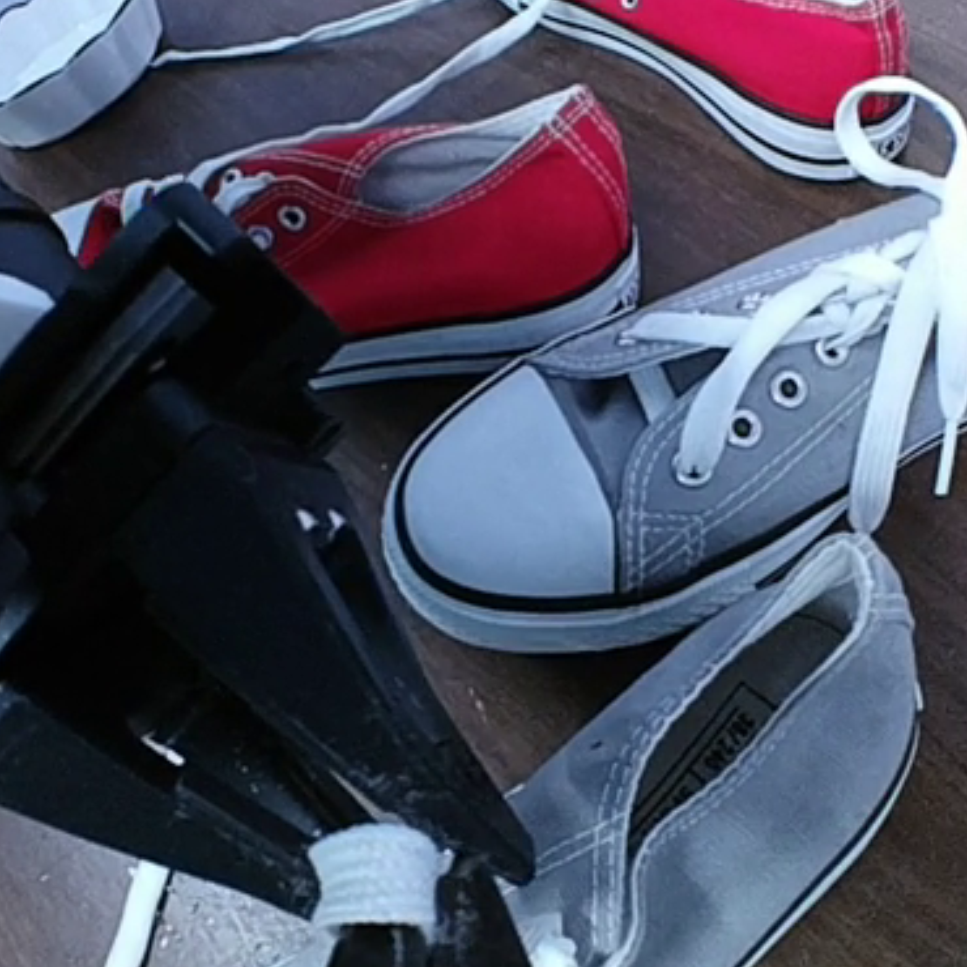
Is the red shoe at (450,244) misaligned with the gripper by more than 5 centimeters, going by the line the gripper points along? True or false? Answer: false
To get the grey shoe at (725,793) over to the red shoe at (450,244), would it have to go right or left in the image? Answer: left
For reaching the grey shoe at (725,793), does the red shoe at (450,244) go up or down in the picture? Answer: down
